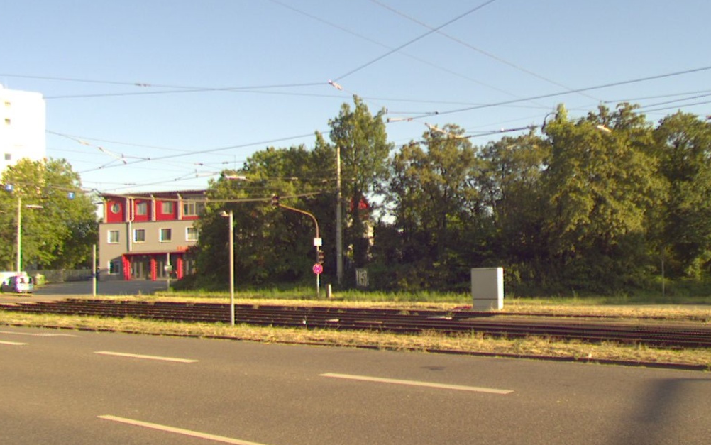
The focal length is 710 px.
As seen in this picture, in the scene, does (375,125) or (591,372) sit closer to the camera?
(591,372)

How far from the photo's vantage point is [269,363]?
1210 centimetres

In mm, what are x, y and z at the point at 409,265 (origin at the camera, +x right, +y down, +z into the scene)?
(4081, 3129, 52367)

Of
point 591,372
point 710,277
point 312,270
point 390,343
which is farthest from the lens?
point 312,270

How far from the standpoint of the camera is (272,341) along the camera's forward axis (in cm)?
1581

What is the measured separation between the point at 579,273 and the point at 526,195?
7.43 meters

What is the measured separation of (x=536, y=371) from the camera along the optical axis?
10.3 meters

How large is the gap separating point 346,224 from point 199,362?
43938mm

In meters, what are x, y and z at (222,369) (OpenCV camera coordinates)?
(-2.09, 2.26, 11.16)

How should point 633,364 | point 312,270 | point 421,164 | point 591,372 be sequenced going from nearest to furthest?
point 591,372 < point 633,364 < point 421,164 < point 312,270

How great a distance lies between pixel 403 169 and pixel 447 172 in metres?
3.15

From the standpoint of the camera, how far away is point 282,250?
57097mm

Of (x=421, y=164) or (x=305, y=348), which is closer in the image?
(x=305, y=348)

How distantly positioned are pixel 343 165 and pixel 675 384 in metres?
50.3

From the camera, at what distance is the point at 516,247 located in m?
45.7

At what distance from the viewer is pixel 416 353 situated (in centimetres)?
1328

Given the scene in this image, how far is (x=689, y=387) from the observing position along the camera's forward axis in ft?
28.3

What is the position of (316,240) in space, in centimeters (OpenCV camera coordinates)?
(-304, 137, 5647)

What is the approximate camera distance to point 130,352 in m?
14.5

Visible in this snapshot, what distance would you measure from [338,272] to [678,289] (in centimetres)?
2396

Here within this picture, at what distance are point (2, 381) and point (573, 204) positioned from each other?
113 ft

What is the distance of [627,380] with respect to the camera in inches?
365
